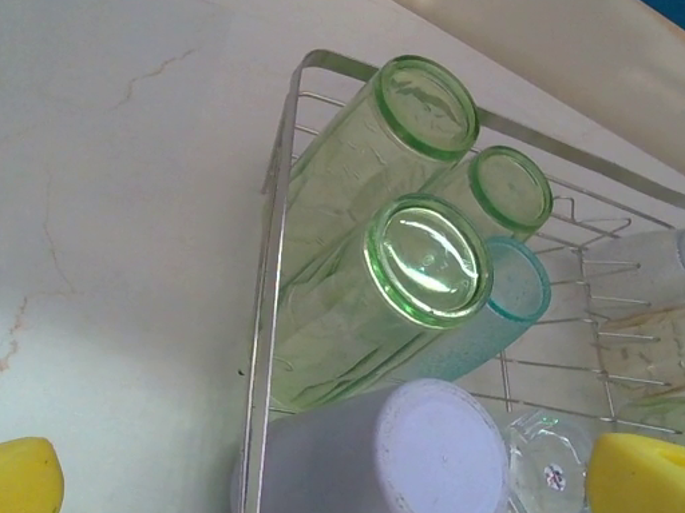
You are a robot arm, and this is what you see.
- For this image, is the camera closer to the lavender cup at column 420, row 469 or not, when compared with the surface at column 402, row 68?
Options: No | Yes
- Yes
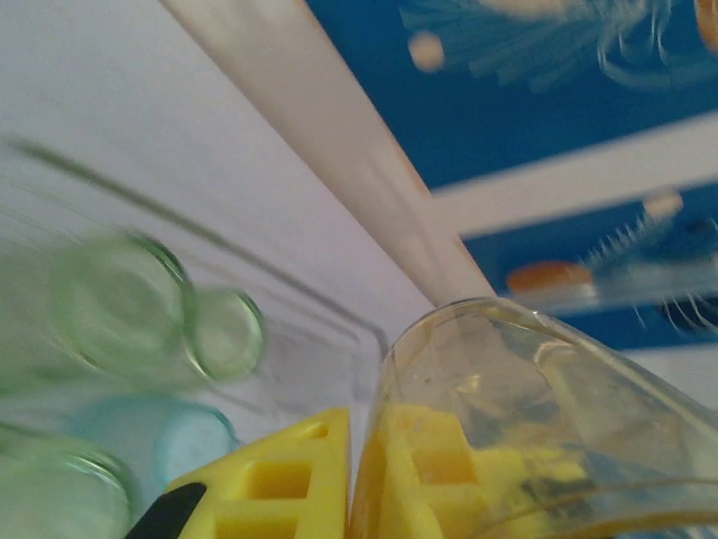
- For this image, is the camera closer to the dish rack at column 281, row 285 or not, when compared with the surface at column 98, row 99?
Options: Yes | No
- No
